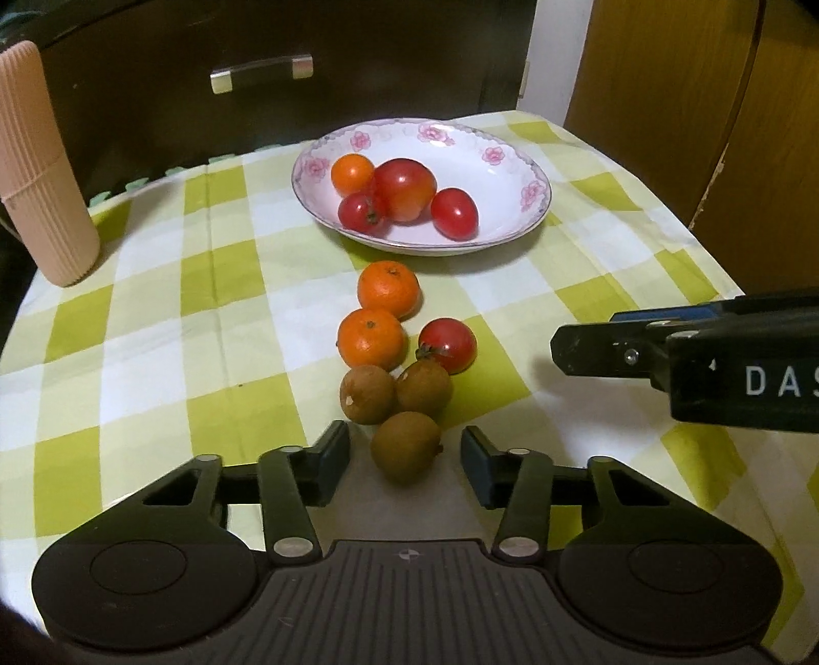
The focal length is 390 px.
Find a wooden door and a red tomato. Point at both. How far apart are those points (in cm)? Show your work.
Wooden door: at (690, 128), depth ≈ 50.2 cm
Red tomato: at (448, 344), depth ≈ 18.0 cm
Gap across the image ≈ 67.7 cm
Depth gap = 50.2 - 18.0 = 32.2 cm
Distance = sqrt(gap across the image^2 + depth gap^2) = sqrt(67.7^2 + 32.2^2) = 75.0 cm
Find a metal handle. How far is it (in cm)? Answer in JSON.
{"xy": [261, 71], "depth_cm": 24.8}
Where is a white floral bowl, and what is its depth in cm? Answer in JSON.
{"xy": [512, 153], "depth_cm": 28.0}
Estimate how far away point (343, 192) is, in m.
0.249
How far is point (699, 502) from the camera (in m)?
0.154
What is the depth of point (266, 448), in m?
0.162
